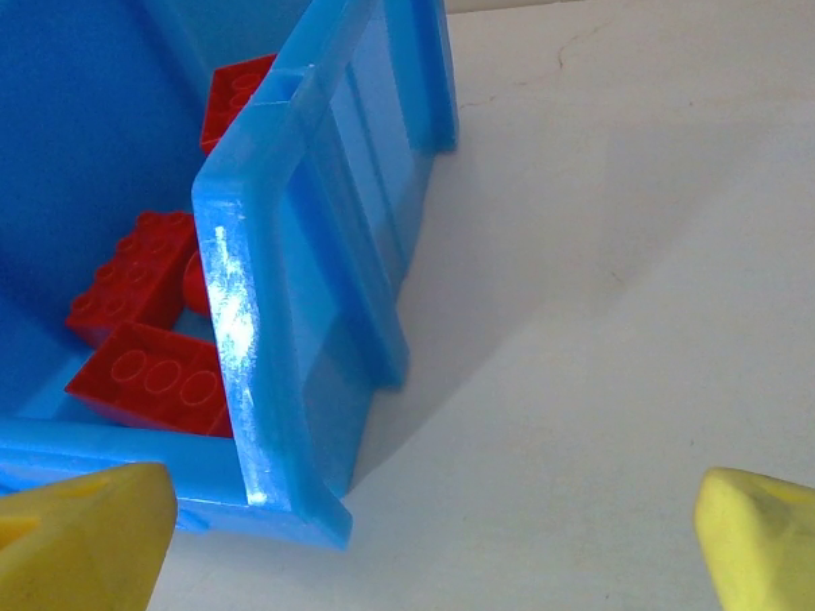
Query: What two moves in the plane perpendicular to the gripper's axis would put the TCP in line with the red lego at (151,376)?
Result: left 97 millimetres, then down 31 millimetres
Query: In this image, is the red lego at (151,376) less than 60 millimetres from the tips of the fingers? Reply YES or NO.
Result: NO
